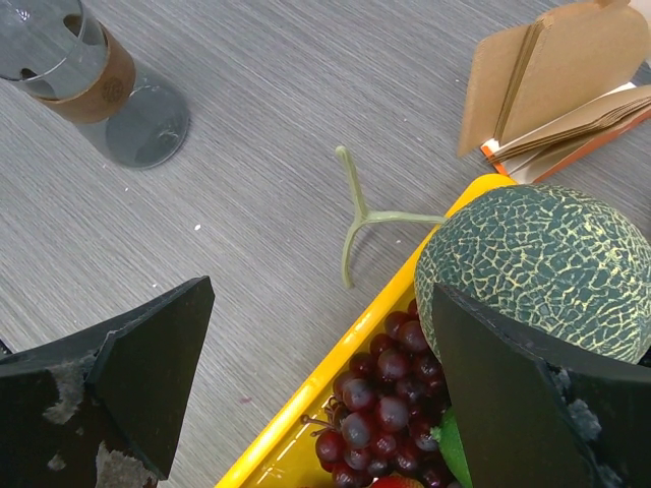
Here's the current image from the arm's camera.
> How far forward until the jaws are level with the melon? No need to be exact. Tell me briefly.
0.02 m more.
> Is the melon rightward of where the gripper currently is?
Yes
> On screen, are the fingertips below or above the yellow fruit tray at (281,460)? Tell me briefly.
The fingertips appear above the yellow fruit tray at (281,460) in the photo.
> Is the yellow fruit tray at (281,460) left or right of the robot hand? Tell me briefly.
The yellow fruit tray? left.
